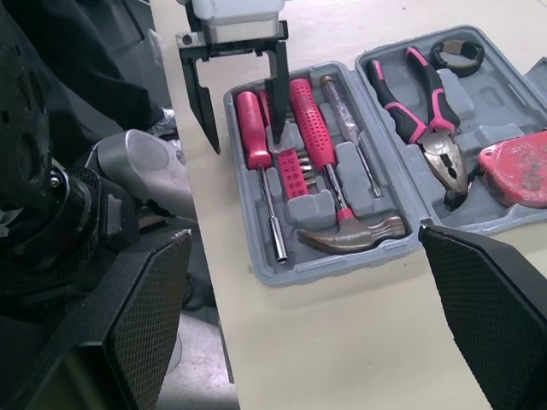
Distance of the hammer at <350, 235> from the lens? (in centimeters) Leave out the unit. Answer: 24.1
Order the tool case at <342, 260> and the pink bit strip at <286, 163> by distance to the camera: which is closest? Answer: tool case
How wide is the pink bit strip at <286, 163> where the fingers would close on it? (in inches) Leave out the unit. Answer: 0.7
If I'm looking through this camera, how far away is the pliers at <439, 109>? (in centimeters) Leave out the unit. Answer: 27.9
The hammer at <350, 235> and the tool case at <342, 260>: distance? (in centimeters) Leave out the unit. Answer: 2.2
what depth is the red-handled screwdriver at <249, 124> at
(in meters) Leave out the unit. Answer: 0.299
